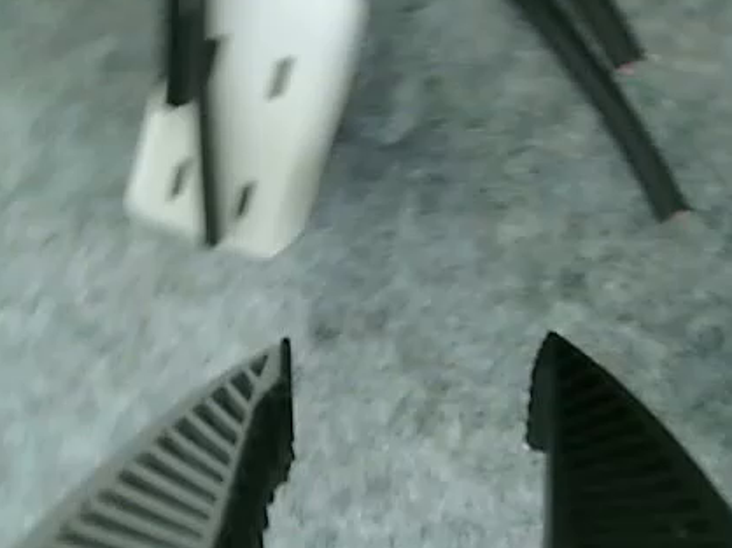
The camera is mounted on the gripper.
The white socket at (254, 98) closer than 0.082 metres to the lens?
no

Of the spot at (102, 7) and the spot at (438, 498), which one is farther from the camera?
The spot at (438, 498), by depth.

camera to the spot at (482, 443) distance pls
It's about 0.172 metres away.

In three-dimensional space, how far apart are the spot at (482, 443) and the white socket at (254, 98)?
About 0.088 metres, straight-line.

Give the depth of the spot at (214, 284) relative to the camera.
The depth is 0.168 metres.

